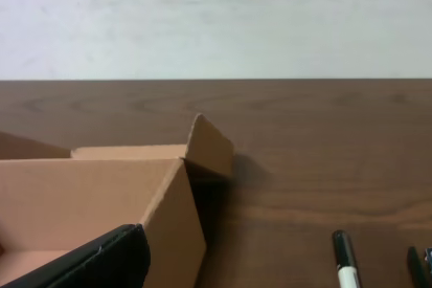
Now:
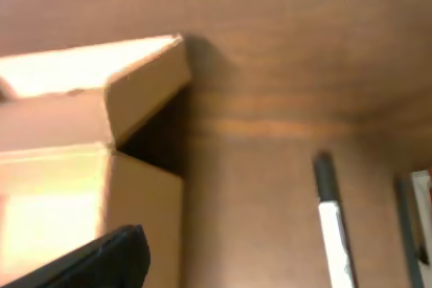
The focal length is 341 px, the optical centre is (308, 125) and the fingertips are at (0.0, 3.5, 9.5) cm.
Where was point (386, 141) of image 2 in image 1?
[397, 229]
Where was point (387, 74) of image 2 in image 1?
[394, 186]
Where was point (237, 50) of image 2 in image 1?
[272, 164]
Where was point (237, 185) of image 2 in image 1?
[257, 257]
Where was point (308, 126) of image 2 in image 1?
[327, 216]
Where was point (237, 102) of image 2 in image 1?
[268, 196]
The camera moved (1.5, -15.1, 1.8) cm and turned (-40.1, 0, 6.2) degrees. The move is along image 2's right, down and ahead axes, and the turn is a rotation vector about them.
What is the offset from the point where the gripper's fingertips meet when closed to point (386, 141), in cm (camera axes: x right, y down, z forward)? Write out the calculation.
Match in image 1: (397, 229)
Lens distortion: small
With the camera's turn undone = (397, 229) rotated by (40.1, 0, -6.2) degrees = (399, -32)
Shift in y = -32 − 141 = -173 px
Pixels from centre = -32 − 125 = -157 px
Depth = (focal length × move down − pixels from centre × move ahead) ÷ shift = (341 × (-15.1) − (-157) × 1.8) ÷ (-173) = (-5149.1 − (-282.6)) ÷ (-173) = -4866.5 ÷ (-173) = 28.1 cm
Right of the camera = (x − centre x) × depth ÷ focal length = (386 − 308) × 28.1 ÷ 341 = 6.4 cm
Down from the camera = (y − centre y) × depth ÷ focal length = (141 − 125) × 28.1 ÷ 341 = 1.3 cm
Offset = (right, down, depth) − fingertips = (6.4, 1.3, 28.1) − (0.0, 3.5, 9.5) = (6.4, -2.2, 18.6) cm
Between the fingers? no
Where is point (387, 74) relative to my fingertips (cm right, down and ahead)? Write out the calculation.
Match in image 1: (394, 186)
Lens distortion: small
With the camera's turn undone = (394, 186) rotated by (40.1, 0, -6.2) degrees = (399, -83)
Shift in y = -83 − 74 = -157 px
Pixels from centre = -83 − 125 = -208 px
Depth = (focal length × move down − pixels from centre × move ahead) ÷ shift = (341 × (-15.1) − (-208) × 1.8) ÷ (-157) = (-5149.1 − (-374.4)) ÷ (-157) = -4774.7 ÷ (-157) = 30.4 cm
Right of the camera = (x − centre x) × depth ÷ focal length = (387 − 308) × 30.4 ÷ 341 = 7.0 cm
Down from the camera = (y − centre y) × depth ÷ focal length = (74 − 125) × 30.4 ÷ 341 = -4.5 cm
Offset = (right, down, depth) − fingertips = (7.0, -4.5, 30.4) − (0.0, 3.5, 9.5) = (7.0, -8.0, 20.9) cm
Between the fingers? no
